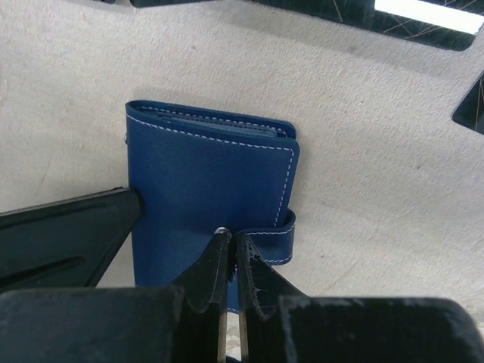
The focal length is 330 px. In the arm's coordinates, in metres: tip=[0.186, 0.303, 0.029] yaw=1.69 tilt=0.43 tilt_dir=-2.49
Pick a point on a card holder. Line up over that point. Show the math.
Card holder: at (212, 159)
Going straight down, the gripper lands at: (244, 219)
Error right in the picture ≈ -0.011 m
Error up in the picture ≈ 0.038 m
Picture right, in the arm's axes = (cos(yaw), sin(yaw)) = (cos(1.69), sin(1.69)) = (-0.119, 0.993)
Picture up, in the arm's axes = (-sin(yaw), cos(yaw)) = (-0.993, -0.119)
Move = error right · picture right + error up · picture up = -0.011 · (-0.119, 0.993) + 0.038 · (-0.993, -0.119) = (-0.036, -0.015) m
New position = tip + move = (0.186, 0.303) + (-0.036, -0.015) = (0.150, 0.288) m
Distance to move = √((-0.036)² + (-0.015)²) = 0.039 m
Already lined up (within 0.02 m)? 0.039 ≥ 0.02, so no
